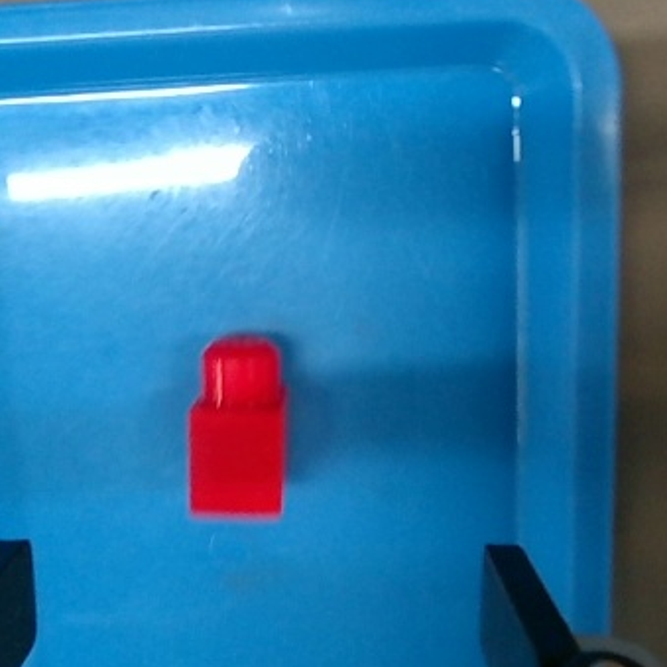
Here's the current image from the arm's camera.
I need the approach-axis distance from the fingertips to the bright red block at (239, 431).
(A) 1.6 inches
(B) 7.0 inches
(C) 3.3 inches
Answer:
(C)
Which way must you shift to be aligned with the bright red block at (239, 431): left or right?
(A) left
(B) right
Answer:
(A)
